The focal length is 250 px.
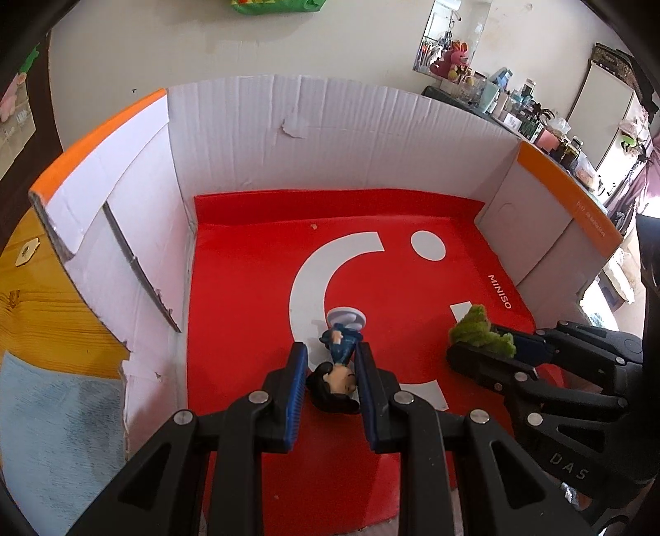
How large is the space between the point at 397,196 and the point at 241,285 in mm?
138

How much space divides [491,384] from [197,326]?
16.6 cm

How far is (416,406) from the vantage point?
0.070 meters

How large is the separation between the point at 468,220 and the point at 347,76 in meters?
0.972

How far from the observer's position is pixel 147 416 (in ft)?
0.230

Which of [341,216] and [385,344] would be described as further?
[341,216]

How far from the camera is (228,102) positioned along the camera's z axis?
0.355 feet

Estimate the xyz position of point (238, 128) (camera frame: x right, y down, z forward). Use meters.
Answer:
(-0.055, -0.094, 0.123)

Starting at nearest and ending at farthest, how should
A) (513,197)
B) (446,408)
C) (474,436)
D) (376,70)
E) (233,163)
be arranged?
1. (474,436)
2. (446,408)
3. (233,163)
4. (513,197)
5. (376,70)

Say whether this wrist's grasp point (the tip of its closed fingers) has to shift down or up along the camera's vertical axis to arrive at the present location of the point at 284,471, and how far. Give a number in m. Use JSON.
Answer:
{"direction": "down", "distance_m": 0.051}

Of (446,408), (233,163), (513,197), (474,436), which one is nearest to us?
(474,436)

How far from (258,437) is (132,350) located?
6.0 cm

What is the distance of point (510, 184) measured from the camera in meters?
0.180

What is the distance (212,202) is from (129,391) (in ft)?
0.436

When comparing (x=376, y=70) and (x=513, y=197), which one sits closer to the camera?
(x=513, y=197)

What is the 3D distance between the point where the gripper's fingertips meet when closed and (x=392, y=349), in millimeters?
37

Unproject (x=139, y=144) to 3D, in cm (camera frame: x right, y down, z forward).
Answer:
(-8.2, -6.0, 7.2)

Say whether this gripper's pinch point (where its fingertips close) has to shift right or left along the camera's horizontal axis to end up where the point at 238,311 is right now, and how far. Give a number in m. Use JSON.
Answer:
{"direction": "left", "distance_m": 0.053}

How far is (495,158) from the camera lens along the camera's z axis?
0.550 ft

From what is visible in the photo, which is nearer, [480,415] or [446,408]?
[480,415]

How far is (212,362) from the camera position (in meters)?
0.118

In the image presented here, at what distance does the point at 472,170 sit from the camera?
0.179 m

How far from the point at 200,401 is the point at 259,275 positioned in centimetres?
8.3

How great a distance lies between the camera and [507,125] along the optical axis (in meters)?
0.744

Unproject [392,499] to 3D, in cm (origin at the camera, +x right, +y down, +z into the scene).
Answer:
(3.0, 10.4, 8.8)

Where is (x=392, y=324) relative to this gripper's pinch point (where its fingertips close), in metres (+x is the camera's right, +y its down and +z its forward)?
(0.038, -0.011, 0.018)

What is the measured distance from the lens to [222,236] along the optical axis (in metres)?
0.167
